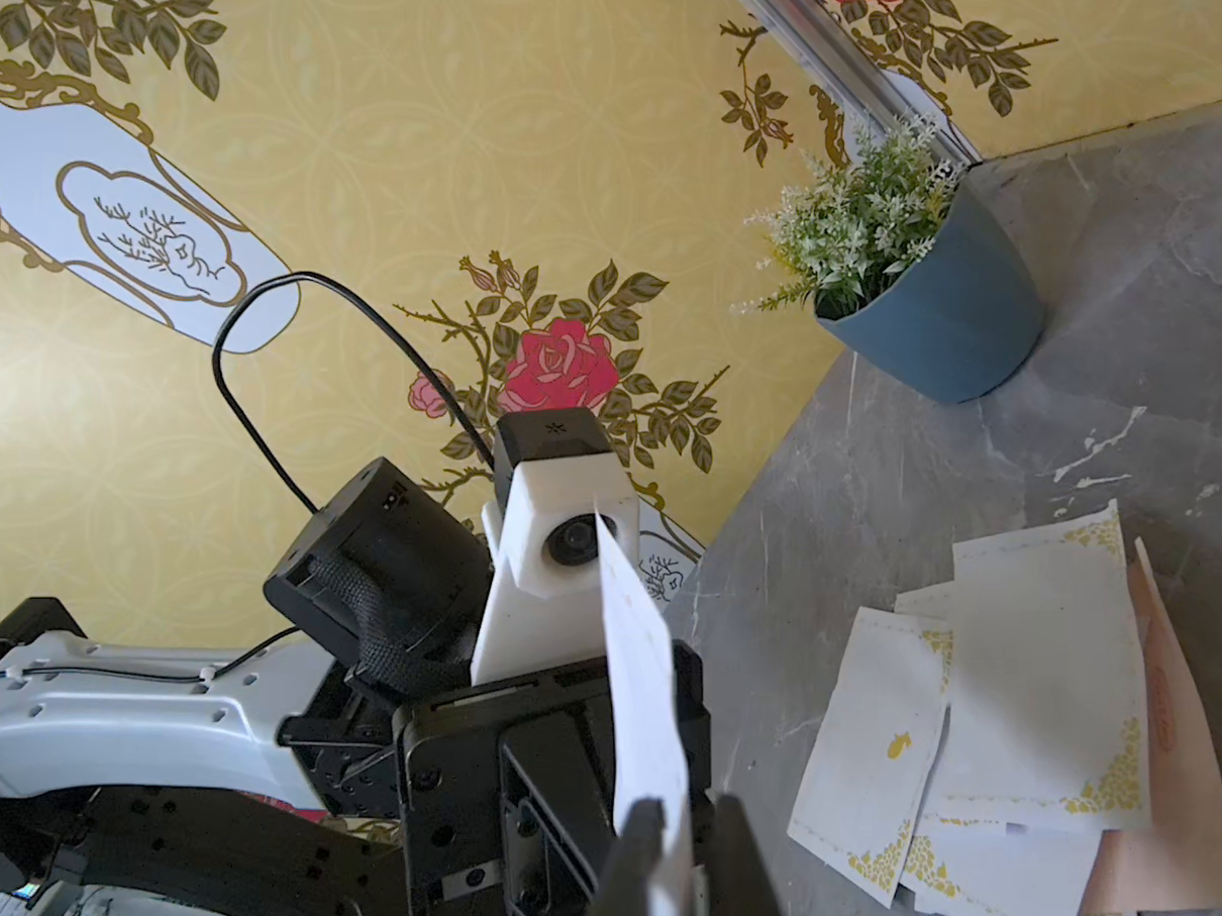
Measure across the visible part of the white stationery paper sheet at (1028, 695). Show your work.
True span ≈ 14.6 cm
Edges: (1006, 534), (1047, 826)
Apparent span = √((1047 - 1006)² + (826 - 534)²) = 295 px
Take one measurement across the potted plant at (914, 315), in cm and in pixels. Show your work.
True span ≈ 18.6 cm
Edges: (815, 177), (973, 397)
Apparent span = √((973 - 815)² + (397 - 177)²) = 271 px
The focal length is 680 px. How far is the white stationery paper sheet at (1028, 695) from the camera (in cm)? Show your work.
Depth = focal length · true span / apparent span = 680 · 14.6 / 295 = 33.7 cm
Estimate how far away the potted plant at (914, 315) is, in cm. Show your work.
Depth = focal length · true span / apparent span = 680 · 18.6 / 271 = 46.7 cm
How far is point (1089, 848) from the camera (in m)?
0.278
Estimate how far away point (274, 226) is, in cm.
64.9
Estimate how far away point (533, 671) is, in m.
0.220
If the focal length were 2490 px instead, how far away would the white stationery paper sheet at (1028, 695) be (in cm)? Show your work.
Depth = focal length · true span / apparent span = 2490 · 14.6 / 295 = 123.2 cm
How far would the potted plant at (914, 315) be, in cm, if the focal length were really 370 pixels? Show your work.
Depth = focal length · true span / apparent span = 370 · 18.6 / 271 = 25.4 cm
